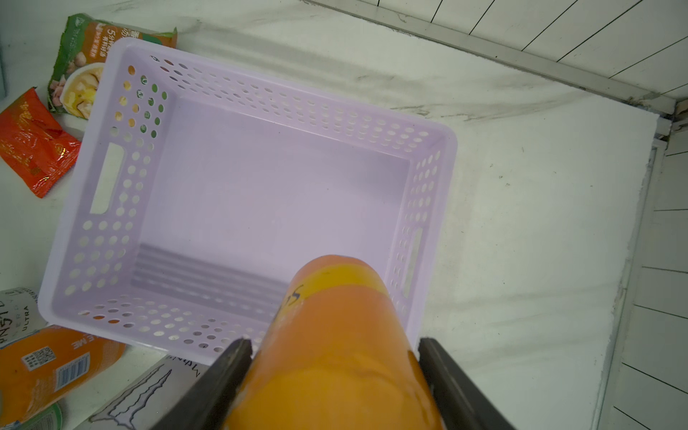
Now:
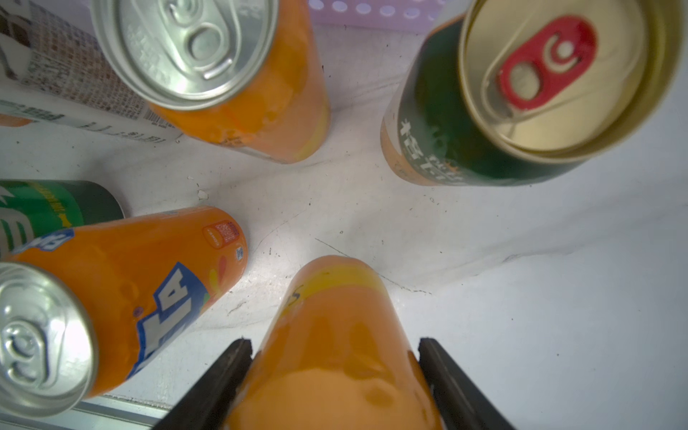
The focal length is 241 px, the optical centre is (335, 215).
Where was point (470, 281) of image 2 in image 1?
out of view
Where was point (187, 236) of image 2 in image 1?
out of view
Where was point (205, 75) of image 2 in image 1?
out of view
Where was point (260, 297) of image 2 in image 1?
out of view
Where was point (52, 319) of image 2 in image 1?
out of view
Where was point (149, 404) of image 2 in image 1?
out of view
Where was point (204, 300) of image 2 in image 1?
out of view
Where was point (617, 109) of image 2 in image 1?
out of view
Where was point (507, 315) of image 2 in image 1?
out of view
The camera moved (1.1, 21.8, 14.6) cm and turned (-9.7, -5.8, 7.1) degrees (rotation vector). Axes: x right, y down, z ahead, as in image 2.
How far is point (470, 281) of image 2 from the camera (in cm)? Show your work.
In image 1: out of view, so can't triangulate
Depth by eye ≈ 18.6 cm
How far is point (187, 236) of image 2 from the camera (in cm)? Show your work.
In image 1: out of view, so can't triangulate
Depth by eye ≈ 13.0 cm
